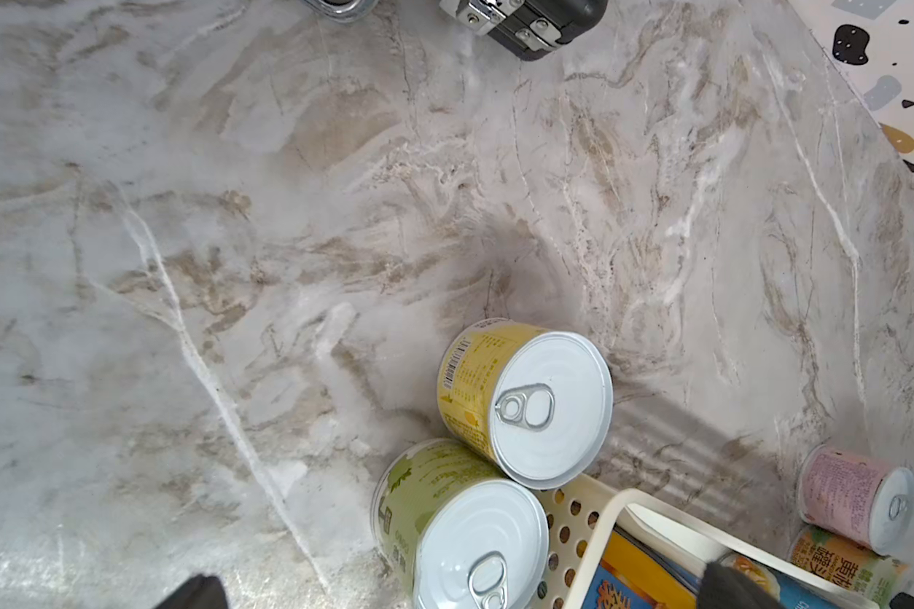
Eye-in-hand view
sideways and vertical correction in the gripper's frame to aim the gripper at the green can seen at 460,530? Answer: The alignment correction needed for the green can seen at 460,530 in the gripper frame is 2 mm left and 96 mm down.
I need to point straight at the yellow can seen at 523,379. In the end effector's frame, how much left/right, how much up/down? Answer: The in-plane displacement from the gripper axis to the yellow can seen at 523,379 amounts to 29 mm right and 42 mm down.
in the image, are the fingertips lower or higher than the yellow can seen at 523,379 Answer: The fingertips are lower in the image.
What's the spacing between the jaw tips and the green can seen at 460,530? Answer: The distance from the fingertips to the green can seen at 460,530 is 138 mm.
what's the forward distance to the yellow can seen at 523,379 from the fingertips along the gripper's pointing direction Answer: Moving straight along its axis, the tool tip reaches the level of the yellow can seen at 523,379 after 135 mm.
